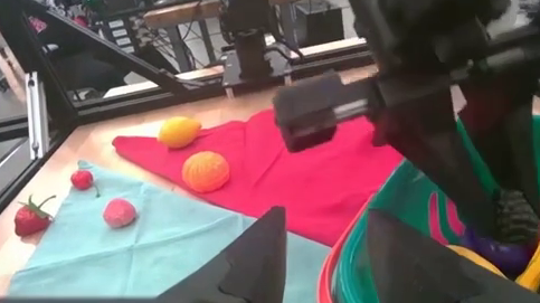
Is the red strawberry at x=31, y=220 outside the sphere of radius 0.2 meters centered on the gripper fingertips?
A. No
B. Yes
Answer: B
What is the camera-frame offset (left/right, up/down, forward/back) of the lemon at x=180, y=128 relative to the red strawberry at x=31, y=220?
A. left by 0.135 meters, down by 0.114 meters, forward by 0.101 meters
B. right by 0.135 meters, up by 0.114 meters, forward by 0.101 meters
C. left by 0.135 meters, up by 0.114 meters, forward by 0.101 meters
D. right by 0.135 meters, down by 0.114 meters, forward by 0.101 meters
Answer: B
